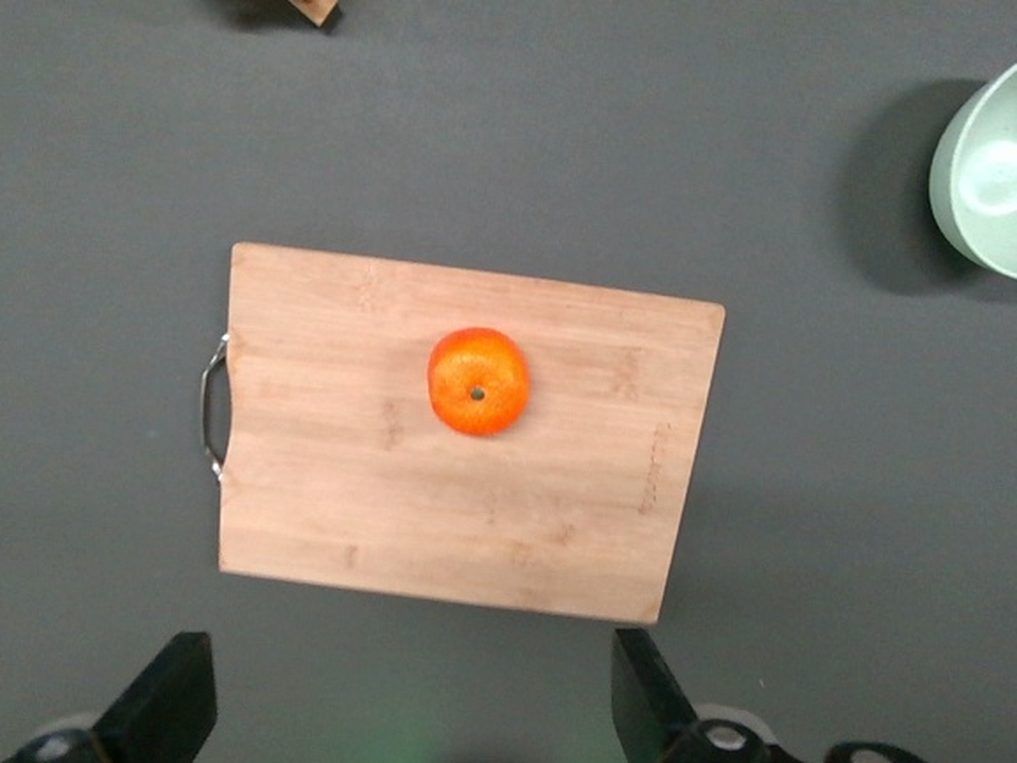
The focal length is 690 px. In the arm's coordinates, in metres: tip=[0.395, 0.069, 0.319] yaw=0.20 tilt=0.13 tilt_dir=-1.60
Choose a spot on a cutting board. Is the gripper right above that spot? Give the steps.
Cutting board: pixel (349, 488)
Where the gripper would land: (453, 426)
Offset right in the picture ≈ -0.077 m
Offset up in the picture ≈ -0.056 m
Picture right, in the arm's axes = (cos(yaw), sin(yaw)) = (cos(0.20), sin(0.20)) = (0.980, 0.199)
Picture up, in the arm's axes = (-sin(yaw), cos(yaw)) = (-0.199, 0.980)
Move = offset right × picture right + offset up × picture up = -0.077 × (0.980, 0.199) + (-0.056) × (-0.199, 0.980) = (-0.064, -0.070) m
Target = tip + move = (0.395, 0.069) + (-0.064, -0.070) = (0.331, -0.001) m
Distance to move = √((-0.064)² + (-0.070)²) = 0.095 m
Lined up (within 0.02 m)? 0.095 ≥ 0.02, so no
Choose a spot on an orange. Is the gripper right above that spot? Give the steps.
Orange: pixel (478, 377)
Where the gripper would land: (453, 426)
Offset right in the picture ≈ 0.015 m
Offset up in the picture ≈ 0.031 m
Picture right, in the arm's axes = (cos(yaw), sin(yaw)) = (cos(0.20), sin(0.20)) = (0.980, 0.199)
Picture up, in the arm's axes = (-sin(yaw), cos(yaw)) = (-0.199, 0.980)
Move = offset right × picture right + offset up × picture up = 0.015 × (0.980, 0.199) + 0.031 × (-0.199, 0.980) = (0.009, 0.033) m
Target = tip + move = (0.395, 0.069) + (0.009, 0.033) = (0.404, 0.102) m
Distance to move = √(0.009² + 0.033²) = 0.034 m
Lined up (within 0.02 m)? 0.034 ≥ 0.02, so no
